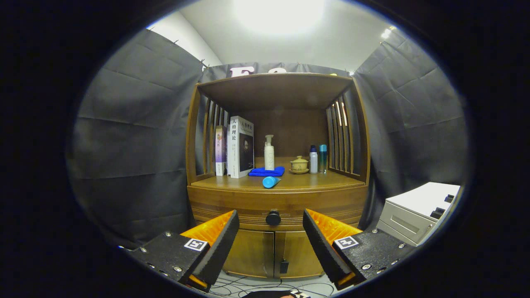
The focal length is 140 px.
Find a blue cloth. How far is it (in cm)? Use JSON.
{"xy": [258, 172], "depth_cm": 54.8}
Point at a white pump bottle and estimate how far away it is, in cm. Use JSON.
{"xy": [269, 148], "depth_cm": 59.2}
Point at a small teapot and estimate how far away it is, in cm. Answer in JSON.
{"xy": [299, 164], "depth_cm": 55.5}
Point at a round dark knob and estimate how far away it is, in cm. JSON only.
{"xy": [273, 218], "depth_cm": 28.2}
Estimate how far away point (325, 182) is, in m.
0.38
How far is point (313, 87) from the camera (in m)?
0.42
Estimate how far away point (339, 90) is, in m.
0.42
